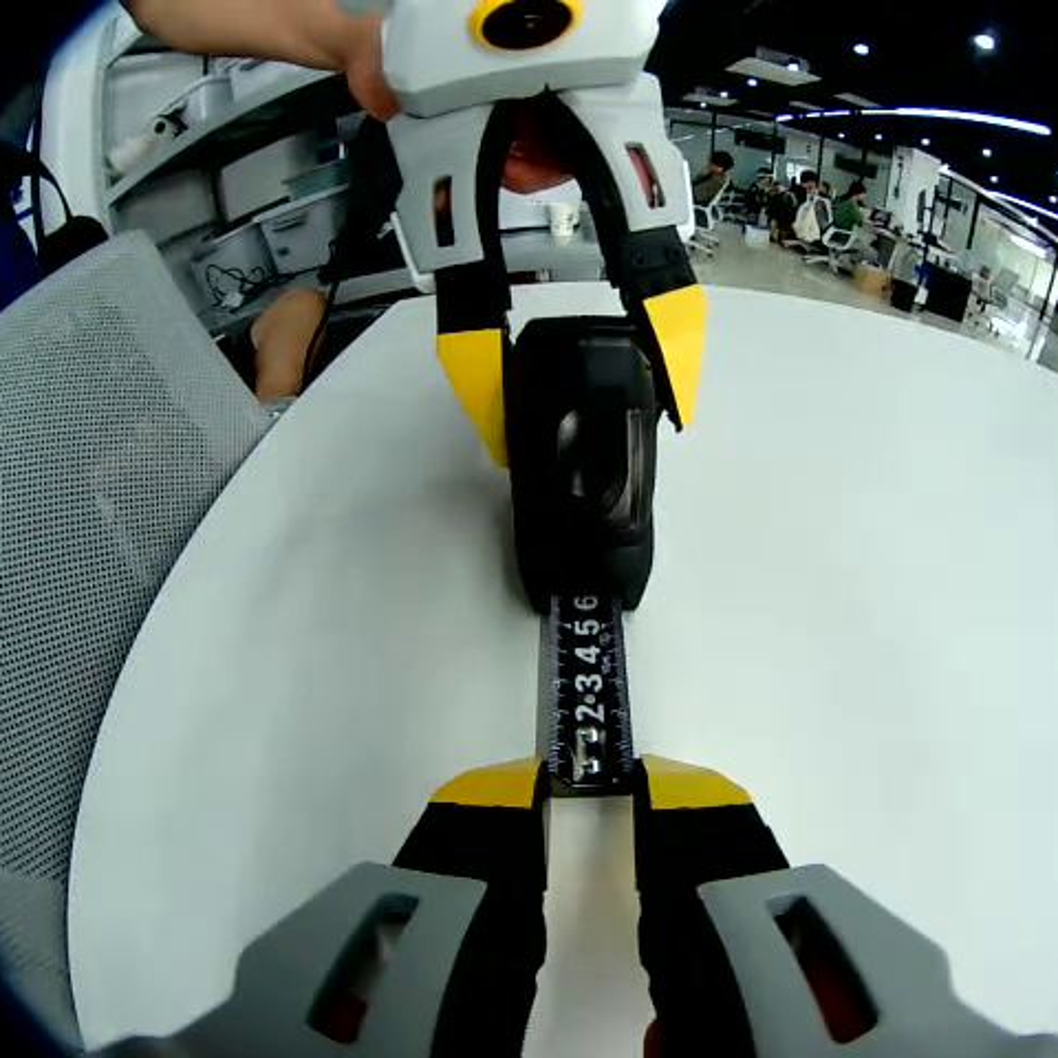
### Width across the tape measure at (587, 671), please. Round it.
2 cm.

